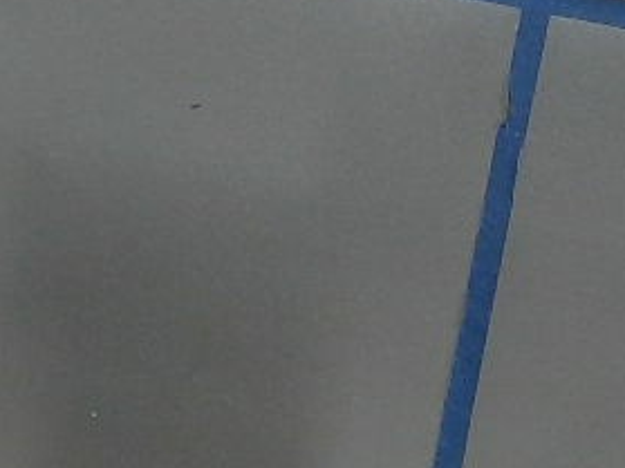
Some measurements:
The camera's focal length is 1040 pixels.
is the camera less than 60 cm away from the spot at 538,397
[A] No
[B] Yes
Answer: [B] Yes
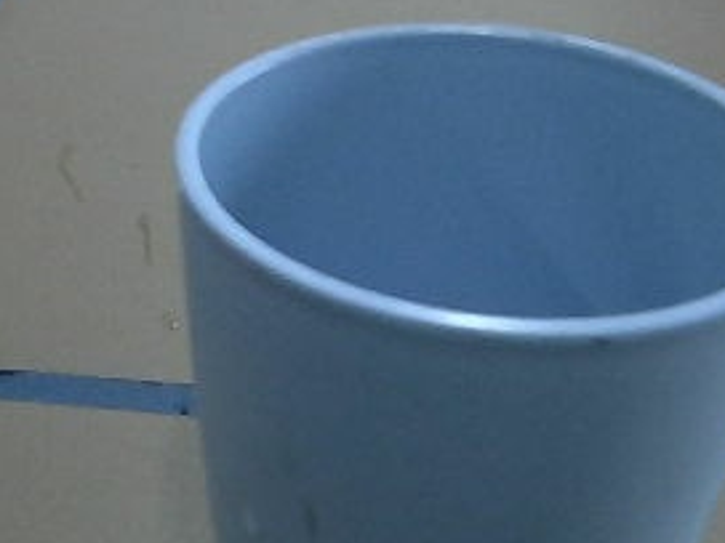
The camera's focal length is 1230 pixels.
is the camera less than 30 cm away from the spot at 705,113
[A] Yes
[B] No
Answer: [A] Yes
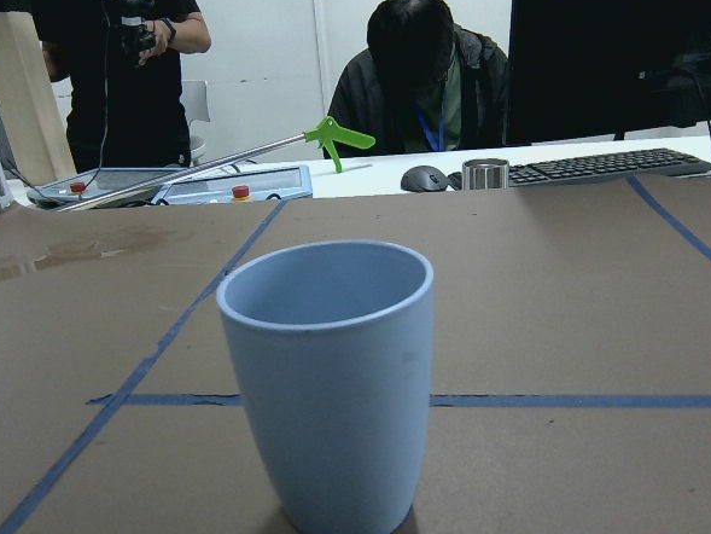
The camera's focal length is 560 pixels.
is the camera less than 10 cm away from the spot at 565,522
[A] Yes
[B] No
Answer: [B] No
